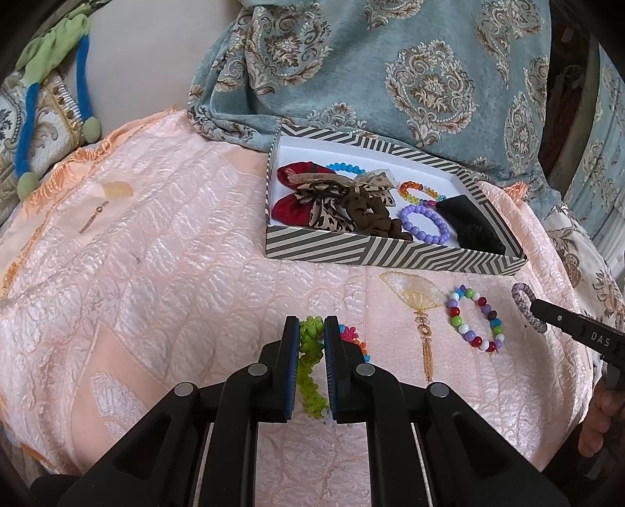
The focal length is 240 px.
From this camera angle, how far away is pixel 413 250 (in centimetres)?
19.1

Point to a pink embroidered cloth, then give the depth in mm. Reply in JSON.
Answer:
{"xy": [176, 254], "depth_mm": 169}

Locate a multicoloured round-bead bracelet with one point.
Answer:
(475, 318)

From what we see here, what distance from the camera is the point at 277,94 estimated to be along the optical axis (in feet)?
1.169

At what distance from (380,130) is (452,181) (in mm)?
167

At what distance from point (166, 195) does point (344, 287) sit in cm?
17.9

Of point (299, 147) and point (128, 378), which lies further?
point (299, 147)

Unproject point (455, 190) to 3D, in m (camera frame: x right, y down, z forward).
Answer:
(0.256, -0.129, 0.363)

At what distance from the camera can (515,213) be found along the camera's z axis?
32.8 cm

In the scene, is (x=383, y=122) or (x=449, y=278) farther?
(x=383, y=122)

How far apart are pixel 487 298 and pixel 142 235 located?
331mm

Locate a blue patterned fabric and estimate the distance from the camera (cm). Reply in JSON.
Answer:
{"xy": [391, 70], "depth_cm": 33.5}

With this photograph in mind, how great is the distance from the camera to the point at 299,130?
12.38 inches

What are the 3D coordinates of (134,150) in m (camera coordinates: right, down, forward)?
(-0.283, -0.178, 0.273)

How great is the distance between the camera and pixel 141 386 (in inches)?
4.06

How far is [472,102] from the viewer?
0.343m

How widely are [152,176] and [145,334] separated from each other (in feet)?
0.748

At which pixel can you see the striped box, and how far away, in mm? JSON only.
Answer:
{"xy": [391, 256], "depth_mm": 195}

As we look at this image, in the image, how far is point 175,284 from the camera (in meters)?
0.154

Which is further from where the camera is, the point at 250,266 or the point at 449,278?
the point at 449,278

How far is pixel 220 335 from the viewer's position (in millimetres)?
139
